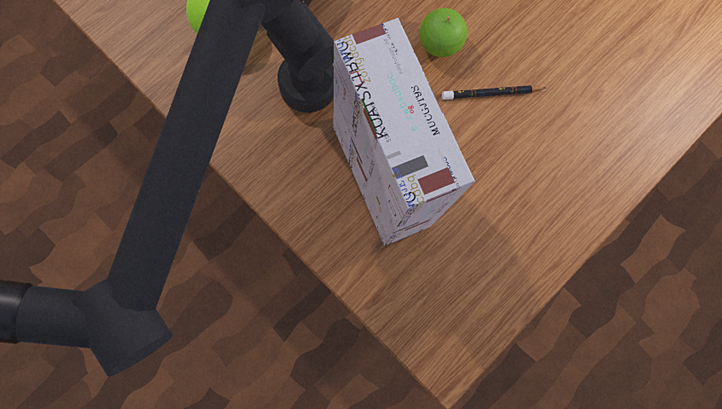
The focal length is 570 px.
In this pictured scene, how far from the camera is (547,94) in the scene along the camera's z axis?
2.527 feet

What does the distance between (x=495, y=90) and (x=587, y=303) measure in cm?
93.9

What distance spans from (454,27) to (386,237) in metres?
0.280

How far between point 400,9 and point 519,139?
24.0 centimetres

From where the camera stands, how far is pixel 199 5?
69.5 cm

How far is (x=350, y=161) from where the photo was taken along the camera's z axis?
716mm

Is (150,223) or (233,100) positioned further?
(233,100)

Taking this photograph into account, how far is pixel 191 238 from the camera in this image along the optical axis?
4.853 feet

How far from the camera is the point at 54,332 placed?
0.435 meters

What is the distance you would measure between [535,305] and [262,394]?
0.901 meters

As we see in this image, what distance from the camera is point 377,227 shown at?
2.325ft

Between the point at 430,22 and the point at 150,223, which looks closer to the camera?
the point at 150,223

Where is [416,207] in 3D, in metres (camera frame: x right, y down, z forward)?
(0.049, 0.003, 0.505)

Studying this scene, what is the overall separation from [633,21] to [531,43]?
15.0 centimetres

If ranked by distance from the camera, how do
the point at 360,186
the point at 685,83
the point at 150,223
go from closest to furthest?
the point at 150,223 → the point at 360,186 → the point at 685,83

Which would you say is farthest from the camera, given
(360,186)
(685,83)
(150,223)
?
(685,83)

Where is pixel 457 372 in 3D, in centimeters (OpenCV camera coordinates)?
(11.6, 20.2, 68.9)

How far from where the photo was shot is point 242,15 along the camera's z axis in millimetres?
450

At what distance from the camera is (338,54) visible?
1.721 feet

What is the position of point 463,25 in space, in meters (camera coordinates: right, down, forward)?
(0.131, -0.227, 0.731)

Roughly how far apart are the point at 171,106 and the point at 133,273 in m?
0.134

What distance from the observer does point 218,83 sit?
45.0 cm

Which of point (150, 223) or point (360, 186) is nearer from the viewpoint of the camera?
point (150, 223)
